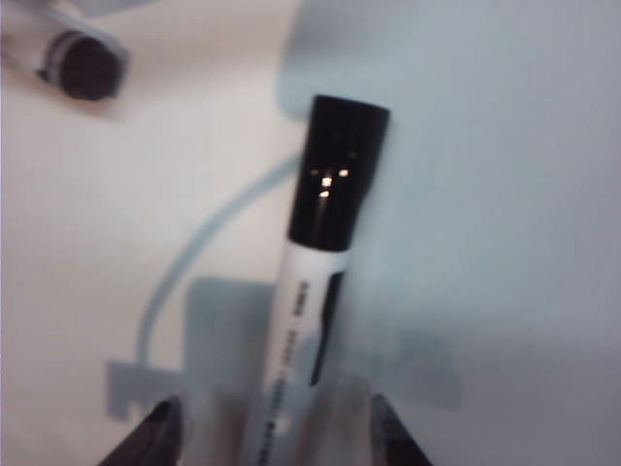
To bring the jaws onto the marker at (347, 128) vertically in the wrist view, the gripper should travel five centimetres up.
